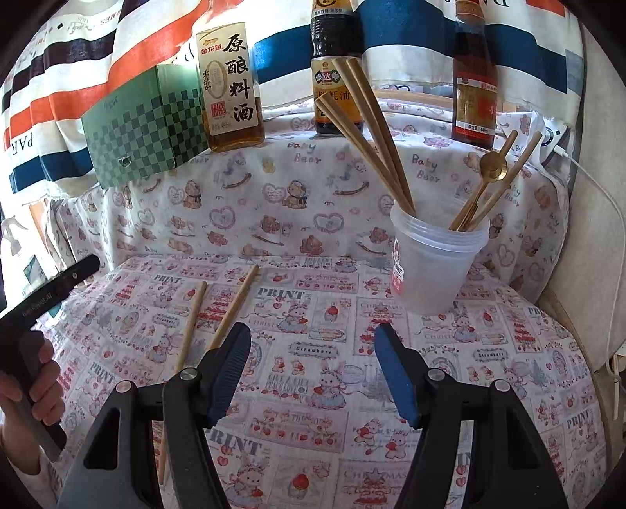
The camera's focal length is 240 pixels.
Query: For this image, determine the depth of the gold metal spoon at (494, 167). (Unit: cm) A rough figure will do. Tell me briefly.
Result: It's about 15 cm away.
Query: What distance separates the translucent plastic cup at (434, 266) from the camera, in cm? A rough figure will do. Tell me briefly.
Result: Looks like 19 cm.
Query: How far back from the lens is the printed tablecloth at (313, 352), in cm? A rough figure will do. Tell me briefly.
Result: The camera is 20 cm from the printed tablecloth at (313, 352).
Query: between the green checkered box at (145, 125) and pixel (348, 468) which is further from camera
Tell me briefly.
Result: The green checkered box at (145, 125) is farther.
